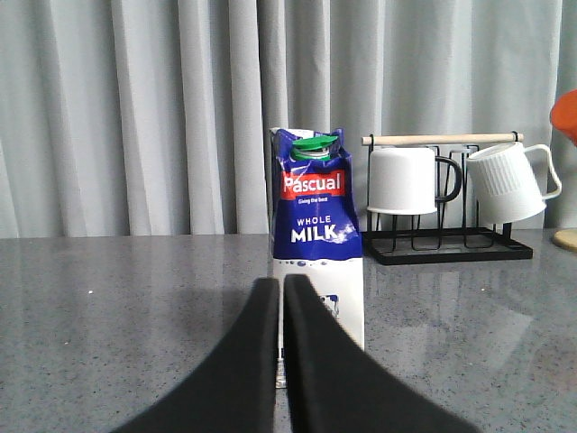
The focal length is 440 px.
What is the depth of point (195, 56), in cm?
72.8
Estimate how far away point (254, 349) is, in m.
0.080
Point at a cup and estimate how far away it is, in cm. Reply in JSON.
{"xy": [509, 198], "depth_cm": 61.6}
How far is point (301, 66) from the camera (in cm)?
77.0
